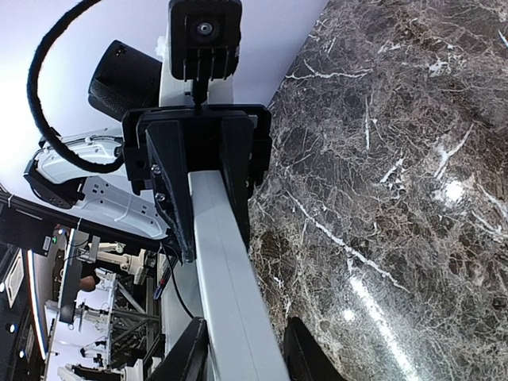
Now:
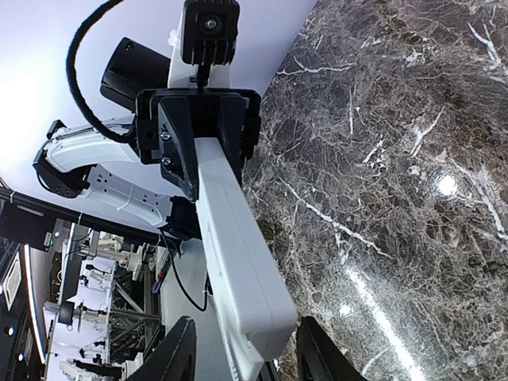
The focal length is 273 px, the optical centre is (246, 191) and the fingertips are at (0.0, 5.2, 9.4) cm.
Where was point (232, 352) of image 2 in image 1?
out of view
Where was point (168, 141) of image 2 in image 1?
[160, 176]
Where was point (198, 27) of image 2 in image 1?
[188, 33]
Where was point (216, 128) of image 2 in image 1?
[217, 159]
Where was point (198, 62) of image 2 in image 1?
[191, 77]
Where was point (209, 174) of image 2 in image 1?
[206, 238]
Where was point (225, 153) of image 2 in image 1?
[228, 196]
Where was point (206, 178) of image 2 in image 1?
[203, 244]
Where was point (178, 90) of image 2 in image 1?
[172, 110]
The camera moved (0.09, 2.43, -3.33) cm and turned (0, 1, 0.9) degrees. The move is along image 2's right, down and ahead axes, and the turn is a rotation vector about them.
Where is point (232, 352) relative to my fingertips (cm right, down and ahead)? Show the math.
Same point in image 1: out of view, so can't triangulate
Estimated depth ≈ 8.8 cm
Right of the camera ≈ -0.5 cm
Down from the camera ≈ 5.9 cm
From the fingertips = (right, down, depth) - fingertips = (-0.5, 5.9, 8.8) - (0.0, 5.2, 9.4) = (-0.5, 0.7, -0.6) cm
Would closing now pinch that exact spot? yes
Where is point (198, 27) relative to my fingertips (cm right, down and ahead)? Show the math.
Same point in image 1: (188, 33)
Lens distortion: too large to triangulate
Estimated depth ≈ 15.0 cm
Right of the camera ≈ -3.1 cm
Down from the camera ≈ -10.4 cm
From the fingertips = (right, down, depth) - fingertips = (-3.1, -10.4, 15.0) - (0.0, 5.2, 9.4) = (-3.1, -15.6, 5.6) cm
Would closing now pinch that exact spot? no
